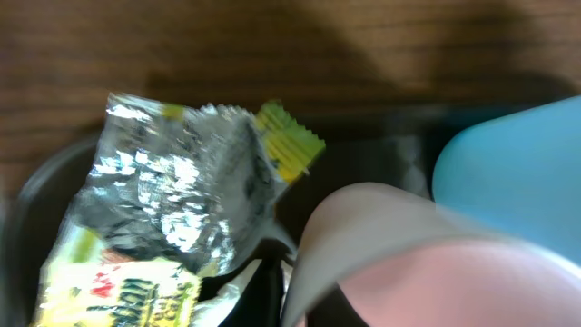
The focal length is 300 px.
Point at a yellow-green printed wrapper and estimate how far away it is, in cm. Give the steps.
Location: (293, 145)
Edge pixels: (268, 156), (297, 122)
Apparent span = √((297 - 268)² + (156 - 122)²) = 45 px
Physical span ≈ 1.2 cm
Depth = focal length · physical span / apparent span = 300 · 1.2 / 45 = 8.0 cm
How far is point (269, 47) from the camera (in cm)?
13.8
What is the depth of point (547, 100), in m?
0.158
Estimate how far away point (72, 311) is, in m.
0.109
